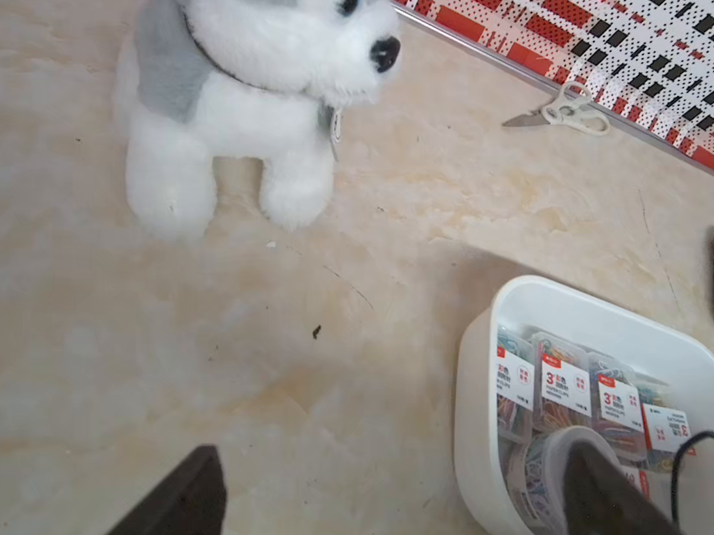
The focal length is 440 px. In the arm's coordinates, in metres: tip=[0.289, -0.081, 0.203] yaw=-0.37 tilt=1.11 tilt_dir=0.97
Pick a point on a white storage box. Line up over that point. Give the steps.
White storage box: at (655, 340)
Where the gripper would land: (243, 504)
Offset right in the picture ≈ 0.303 m
Offset up in the picture ≈ 0.112 m
Picture right, in the arm's axes = (cos(yaw), sin(yaw)) = (cos(-0.37), sin(-0.37)) = (0.932, -0.362)
Picture up, in the arm's axes = (-sin(yaw), cos(yaw)) = (0.362, 0.932)
Move = offset right * picture right + offset up * picture up = 0.303 * (0.932, -0.362) + 0.112 * (0.362, 0.932) = (0.323, -0.005) m
Goal = tip + move = (0.289, -0.081) + (0.323, -0.005) = (0.612, -0.086) m
Length of the move = sqrt(0.323^2 + (-0.005)^2) = 0.323 m
Lined up before the move (within 0.02 m)? 0.323 >= 0.02, so no
